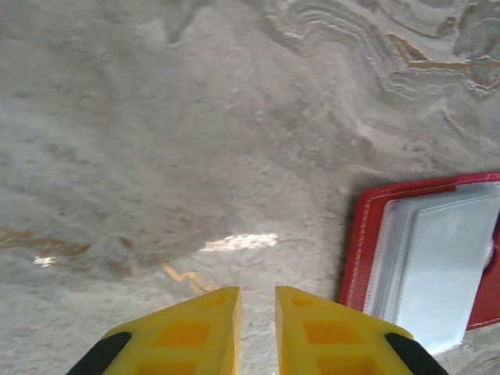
In which direction and by how much should the end effector translate sideways to align with the card at pixel (x=449, y=266)? A rough figure will do. 0.09 m to the right
depth of the card at pixel (x=449, y=266)
A rough figure will do. 0.15 m
